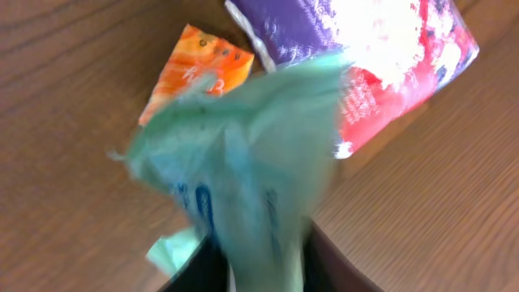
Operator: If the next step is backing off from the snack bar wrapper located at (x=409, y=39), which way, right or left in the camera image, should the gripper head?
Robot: left
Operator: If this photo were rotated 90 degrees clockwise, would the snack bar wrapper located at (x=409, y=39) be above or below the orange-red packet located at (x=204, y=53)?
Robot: below
